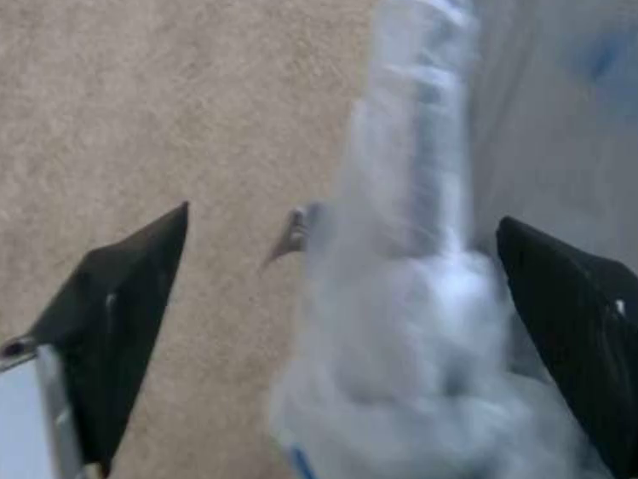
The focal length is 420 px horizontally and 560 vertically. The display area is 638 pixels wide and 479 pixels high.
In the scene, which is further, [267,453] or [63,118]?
[63,118]

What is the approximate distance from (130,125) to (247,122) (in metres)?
0.110

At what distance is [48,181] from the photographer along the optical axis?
0.359 m

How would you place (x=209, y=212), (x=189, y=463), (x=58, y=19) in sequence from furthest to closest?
(x=58, y=19) → (x=209, y=212) → (x=189, y=463)

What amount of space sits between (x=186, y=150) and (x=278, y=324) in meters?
0.144

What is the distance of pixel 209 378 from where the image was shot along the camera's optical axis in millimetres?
312

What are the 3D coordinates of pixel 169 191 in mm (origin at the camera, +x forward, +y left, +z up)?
(354, 130, 31)

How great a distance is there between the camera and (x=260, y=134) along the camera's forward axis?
1.188ft

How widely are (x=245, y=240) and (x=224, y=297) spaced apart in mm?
38

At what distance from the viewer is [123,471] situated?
0.978ft

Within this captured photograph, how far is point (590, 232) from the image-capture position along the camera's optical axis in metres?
0.199

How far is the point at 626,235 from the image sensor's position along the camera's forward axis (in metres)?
0.196

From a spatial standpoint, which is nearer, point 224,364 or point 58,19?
point 224,364

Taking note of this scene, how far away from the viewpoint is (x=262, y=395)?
0.313 metres

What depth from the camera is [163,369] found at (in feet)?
1.033

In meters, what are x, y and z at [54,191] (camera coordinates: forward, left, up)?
(0.356, 0.235, 0.032)

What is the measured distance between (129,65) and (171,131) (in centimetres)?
7.5

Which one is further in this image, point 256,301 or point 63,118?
point 63,118

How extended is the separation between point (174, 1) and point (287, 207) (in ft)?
0.677

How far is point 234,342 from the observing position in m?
0.318

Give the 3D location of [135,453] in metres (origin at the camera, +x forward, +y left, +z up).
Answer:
(0.301, 0.136, -0.119)

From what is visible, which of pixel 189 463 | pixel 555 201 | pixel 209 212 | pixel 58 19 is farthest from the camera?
pixel 58 19

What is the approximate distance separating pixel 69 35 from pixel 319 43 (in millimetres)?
250
